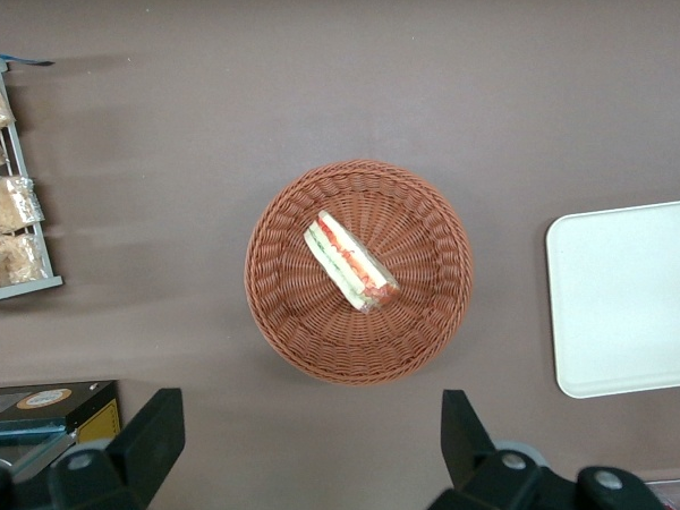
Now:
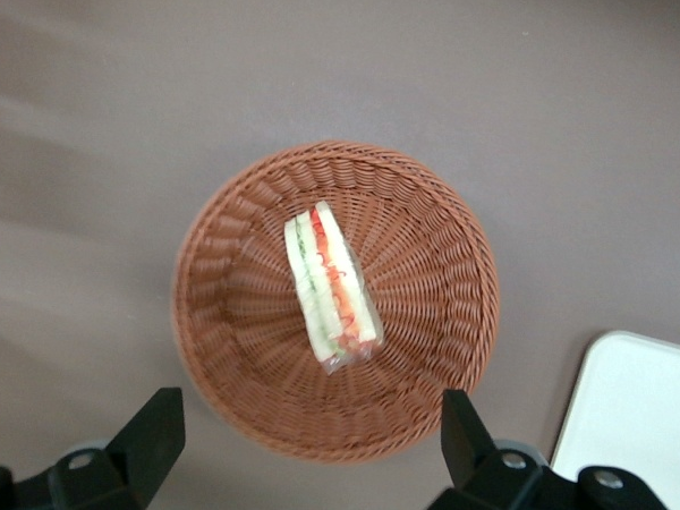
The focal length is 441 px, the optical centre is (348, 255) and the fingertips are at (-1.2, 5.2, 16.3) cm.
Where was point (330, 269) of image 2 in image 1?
[343, 252]
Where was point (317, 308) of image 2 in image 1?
[345, 279]
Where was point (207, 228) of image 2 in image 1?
[256, 257]
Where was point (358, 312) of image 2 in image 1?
[370, 270]
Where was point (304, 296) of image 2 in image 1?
[333, 275]
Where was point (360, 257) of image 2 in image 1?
[362, 237]
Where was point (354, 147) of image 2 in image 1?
[328, 168]
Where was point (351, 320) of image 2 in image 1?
[367, 277]
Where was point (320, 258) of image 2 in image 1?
[334, 248]
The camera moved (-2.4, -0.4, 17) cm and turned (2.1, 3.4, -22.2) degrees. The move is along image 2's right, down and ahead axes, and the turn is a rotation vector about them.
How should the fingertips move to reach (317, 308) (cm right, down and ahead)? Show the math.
Match in image 1: (345, 279)
Lens distortion: small
Corrected for the turn = (345, 279) rotated by (-2.1, -3.4, 22.2) degrees = (307, 287)
Shift in y = 287 − 308 = -21 px
Pixels from centre = 287 − 255 = 32 px
Depth = (focal length × move down − pixels from centre × move ahead) / shift = (441 × (-0.4) − 32 × 17) / (-21) = (-176.4 − 544) / (-21) = -720.4 / (-21) = 34.3 cm
Right of the camera = (x − centre x) × depth / focal length = (317 − 348) × 34.3 / 441 = -2.4 cm
Down from the camera = (y − centre y) × depth / focal length = (308 − 255) × 34.3 / 441 = 4.1 cm
Offset = (right, down, depth) − fingertips = (-2.4, 4.1, 34.3) − (-1.2, 5.2, 16.3) = (-1.2, -1.1, 18.0) cm
Would the fingertips close on that exact spot? no
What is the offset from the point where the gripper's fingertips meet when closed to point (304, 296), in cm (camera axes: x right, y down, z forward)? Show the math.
Match in image 1: (333, 275)
Lens distortion: small
Corrected for the turn = (333, 275) rotated by (-2.1, -3.4, 22.2) degrees = (298, 279)
Shift in y = 279 − 296 = -17 px
Pixels from centre = 279 − 255 = 24 px
Depth = (focal length × move down − pixels from centre × move ahead) / shift = (441 × (-0.4) − 24 × 17) / (-17) = (-176.4 − 408) / (-17) = -584.4 / (-17) = 34.4 cm
Right of the camera = (x − centre x) × depth / focal length = (304 − 348) × 34.4 / 441 = -3.4 cm
Down from the camera = (y − centre y) × depth / focal length = (296 − 255) × 34.4 / 441 = 3.2 cm
Offset = (right, down, depth) − fingertips = (-3.4, 3.2, 34.4) − (-1.2, 5.2, 16.3) = (-2.2, -2.0, 18.1) cm
Would the fingertips close on that exact spot? no
